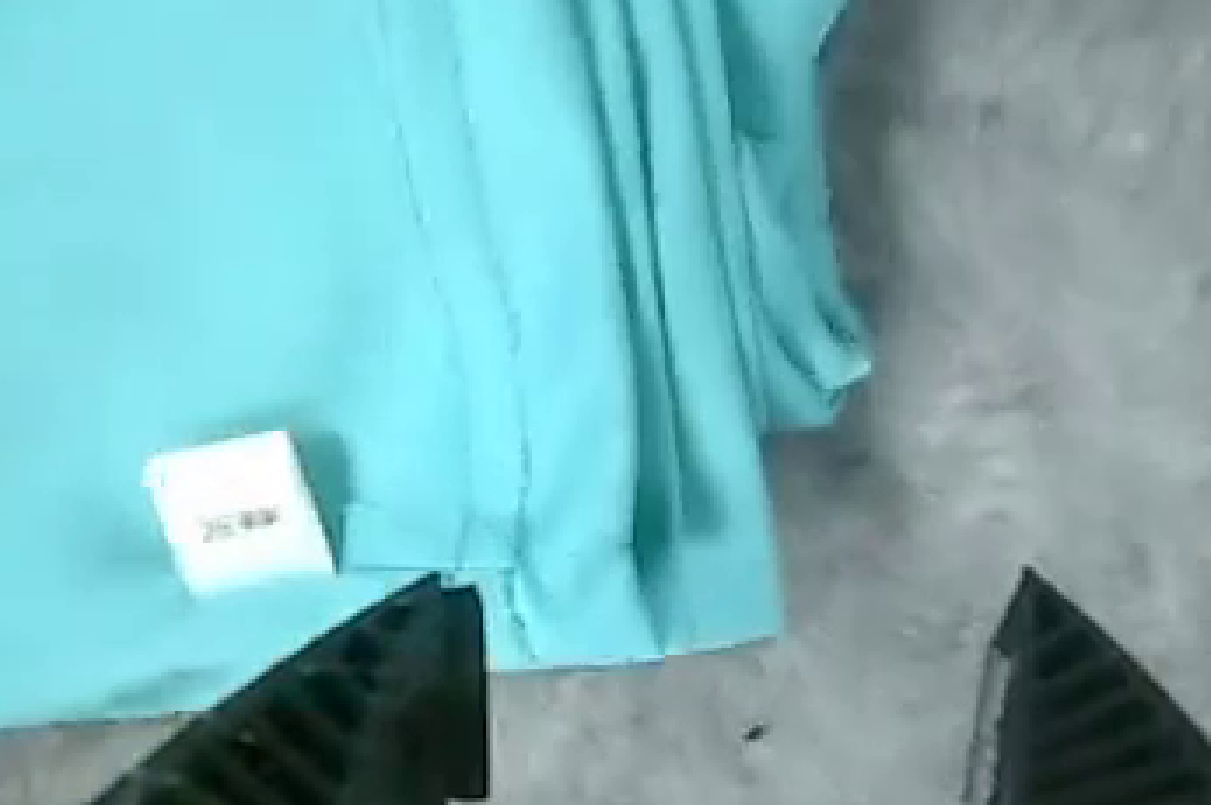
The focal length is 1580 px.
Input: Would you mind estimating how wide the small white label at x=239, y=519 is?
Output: 1.8 cm
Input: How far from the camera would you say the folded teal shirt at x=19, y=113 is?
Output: 16.9 cm
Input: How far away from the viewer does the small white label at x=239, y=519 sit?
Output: 17.7 cm
